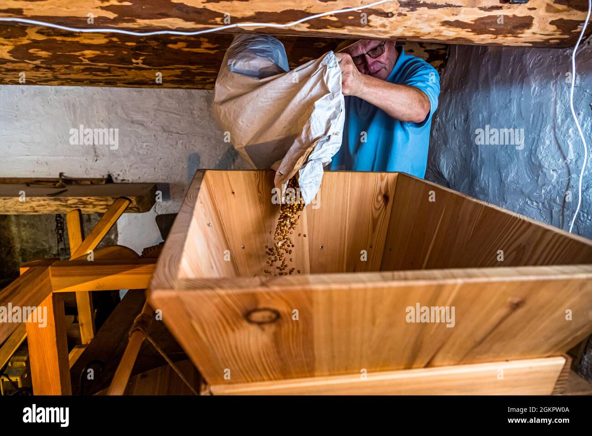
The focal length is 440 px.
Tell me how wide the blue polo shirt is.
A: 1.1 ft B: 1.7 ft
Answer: B
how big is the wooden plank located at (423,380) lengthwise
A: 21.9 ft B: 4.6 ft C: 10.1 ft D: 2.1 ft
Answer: D
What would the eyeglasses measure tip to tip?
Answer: 0.5 ft
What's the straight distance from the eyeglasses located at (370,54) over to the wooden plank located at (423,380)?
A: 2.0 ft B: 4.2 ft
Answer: B
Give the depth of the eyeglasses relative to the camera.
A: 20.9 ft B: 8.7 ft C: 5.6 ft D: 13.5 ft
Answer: C
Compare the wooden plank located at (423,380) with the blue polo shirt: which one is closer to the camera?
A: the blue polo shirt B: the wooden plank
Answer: B
